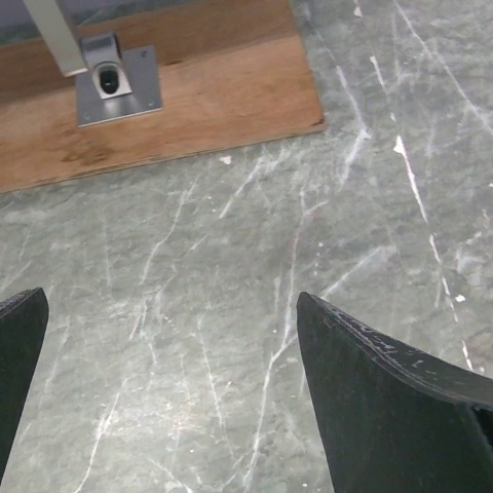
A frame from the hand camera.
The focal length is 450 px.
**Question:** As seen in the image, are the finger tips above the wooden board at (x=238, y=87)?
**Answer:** no

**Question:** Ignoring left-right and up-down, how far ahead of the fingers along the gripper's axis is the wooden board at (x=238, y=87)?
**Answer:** ~37.5 centimetres

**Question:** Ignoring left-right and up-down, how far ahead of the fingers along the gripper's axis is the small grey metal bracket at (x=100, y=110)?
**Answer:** ~36.7 centimetres

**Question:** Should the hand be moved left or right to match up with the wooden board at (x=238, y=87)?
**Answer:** right

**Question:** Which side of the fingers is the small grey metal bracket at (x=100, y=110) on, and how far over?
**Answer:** left by 9.9 centimetres

